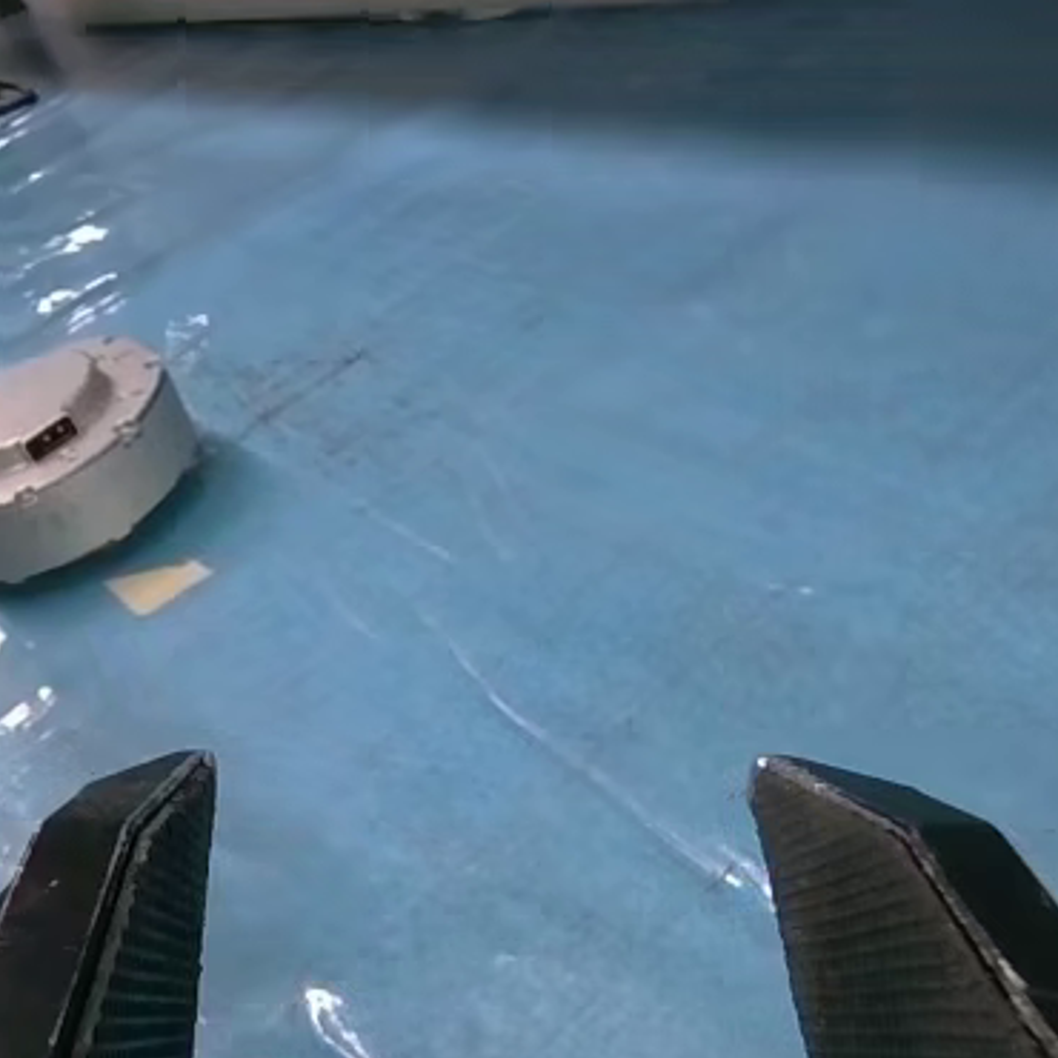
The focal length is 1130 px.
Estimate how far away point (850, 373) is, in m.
0.297
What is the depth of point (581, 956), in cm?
20.7
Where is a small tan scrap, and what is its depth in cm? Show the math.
Position in the image: (152, 584)
Endpoints: (120, 600), (210, 570)
Size in the image = sqrt((210 - 120)^2 + (600 - 570)^2) = 95 px
Real size: about 2.9 cm
Depth = focal length * real size / size in the image = 1130 * 2.9 / 95 = 34.5 cm
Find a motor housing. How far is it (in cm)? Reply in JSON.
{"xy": [58, 458], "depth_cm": 33.2}
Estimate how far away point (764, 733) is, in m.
0.227
